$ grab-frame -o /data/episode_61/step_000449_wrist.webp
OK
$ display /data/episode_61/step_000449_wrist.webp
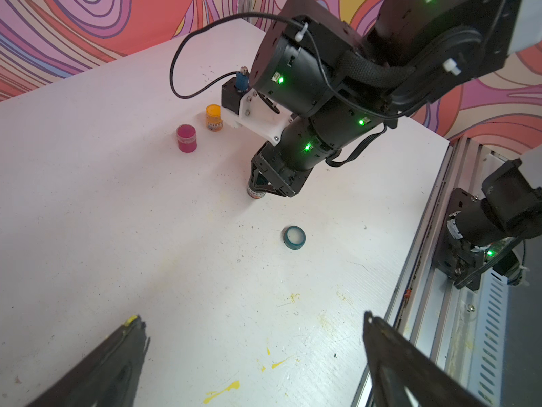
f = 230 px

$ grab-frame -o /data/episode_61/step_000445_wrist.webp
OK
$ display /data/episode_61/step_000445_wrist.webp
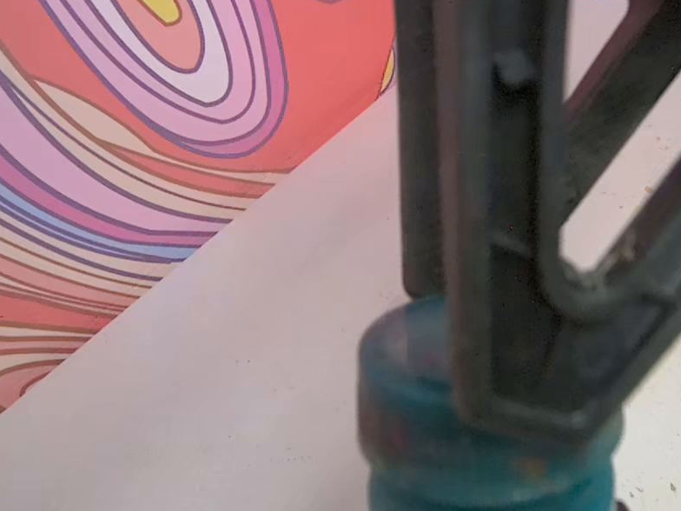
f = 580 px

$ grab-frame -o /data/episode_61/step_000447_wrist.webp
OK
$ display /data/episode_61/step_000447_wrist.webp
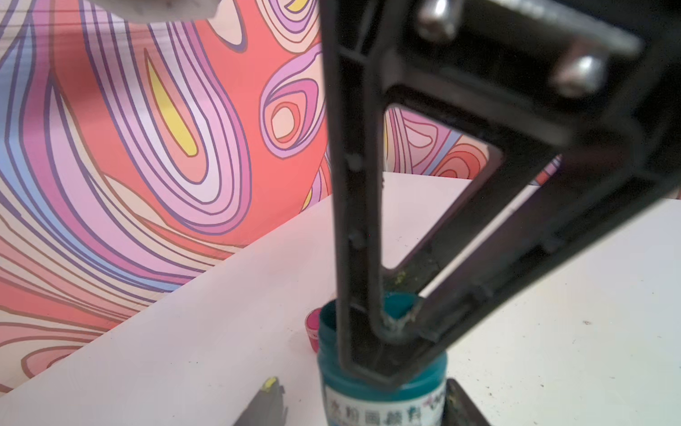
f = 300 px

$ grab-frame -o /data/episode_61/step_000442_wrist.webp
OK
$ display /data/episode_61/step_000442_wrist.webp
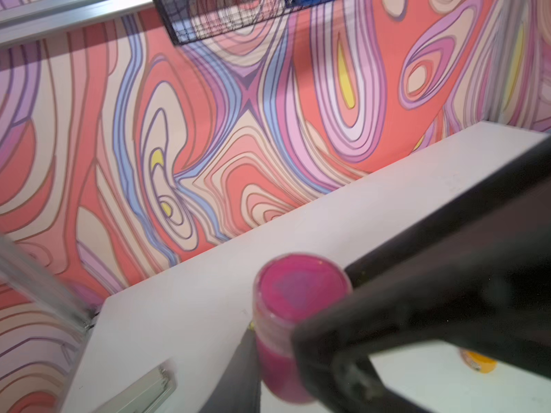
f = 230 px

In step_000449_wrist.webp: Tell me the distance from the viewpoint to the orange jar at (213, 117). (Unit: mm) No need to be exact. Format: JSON {"answer_mm": 415}
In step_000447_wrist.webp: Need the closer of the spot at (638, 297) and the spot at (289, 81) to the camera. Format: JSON {"answer": "spot at (638, 297)"}
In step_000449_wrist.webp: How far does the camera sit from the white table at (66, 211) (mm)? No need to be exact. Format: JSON {"answer_mm": 300}
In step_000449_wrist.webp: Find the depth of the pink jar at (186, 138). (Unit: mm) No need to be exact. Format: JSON {"answer_mm": 374}
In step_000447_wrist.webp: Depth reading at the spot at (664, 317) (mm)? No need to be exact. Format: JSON {"answer_mm": 275}
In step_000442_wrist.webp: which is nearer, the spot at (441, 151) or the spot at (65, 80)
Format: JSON {"answer": "spot at (65, 80)"}
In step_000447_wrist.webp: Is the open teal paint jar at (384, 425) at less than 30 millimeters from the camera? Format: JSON {"answer": false}
